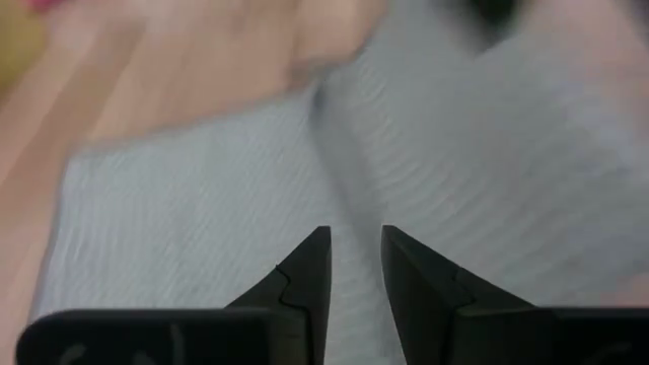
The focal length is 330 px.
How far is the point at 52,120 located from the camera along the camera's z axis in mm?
239

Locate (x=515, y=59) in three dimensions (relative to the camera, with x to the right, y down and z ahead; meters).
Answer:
(0.121, -0.081, 0.208)

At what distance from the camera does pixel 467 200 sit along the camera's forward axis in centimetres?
16.5

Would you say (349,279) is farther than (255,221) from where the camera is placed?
No

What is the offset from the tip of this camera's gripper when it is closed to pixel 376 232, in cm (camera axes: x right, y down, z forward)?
(1.4, 0.4, 5.3)

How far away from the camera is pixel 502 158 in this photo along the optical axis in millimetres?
174

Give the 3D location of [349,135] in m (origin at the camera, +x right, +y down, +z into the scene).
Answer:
(0.013, -0.030, 0.195)

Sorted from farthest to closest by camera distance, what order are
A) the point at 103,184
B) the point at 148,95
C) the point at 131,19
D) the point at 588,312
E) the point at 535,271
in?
the point at 131,19 > the point at 148,95 > the point at 103,184 > the point at 535,271 > the point at 588,312

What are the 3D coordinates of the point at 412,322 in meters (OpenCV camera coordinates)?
(0.020, 0.033, 0.078)

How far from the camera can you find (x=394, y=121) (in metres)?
0.196

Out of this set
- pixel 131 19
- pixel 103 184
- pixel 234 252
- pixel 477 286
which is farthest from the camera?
pixel 131 19

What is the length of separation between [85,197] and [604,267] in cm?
27.6

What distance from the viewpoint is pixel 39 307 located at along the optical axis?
16.7cm

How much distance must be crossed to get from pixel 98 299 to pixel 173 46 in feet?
0.650

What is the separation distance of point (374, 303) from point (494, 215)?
72mm

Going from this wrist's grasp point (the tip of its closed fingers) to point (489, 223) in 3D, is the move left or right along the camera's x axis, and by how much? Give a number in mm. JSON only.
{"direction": "right", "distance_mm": 68}

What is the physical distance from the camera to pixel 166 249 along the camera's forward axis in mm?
173

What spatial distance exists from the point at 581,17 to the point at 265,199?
0.241 meters

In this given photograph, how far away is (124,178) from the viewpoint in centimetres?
20.1

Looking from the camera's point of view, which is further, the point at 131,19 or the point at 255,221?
the point at 131,19

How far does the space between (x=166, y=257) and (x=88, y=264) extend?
45mm

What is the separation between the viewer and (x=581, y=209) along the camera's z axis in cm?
15.5

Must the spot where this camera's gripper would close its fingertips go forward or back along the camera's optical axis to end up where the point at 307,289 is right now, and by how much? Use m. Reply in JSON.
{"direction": "back", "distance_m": 0.045}

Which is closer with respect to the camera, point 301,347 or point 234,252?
point 301,347

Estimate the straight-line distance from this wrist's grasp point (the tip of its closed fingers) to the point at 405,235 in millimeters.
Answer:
18

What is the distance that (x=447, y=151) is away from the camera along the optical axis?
7.12 inches

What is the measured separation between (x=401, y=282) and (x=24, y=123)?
29.7cm
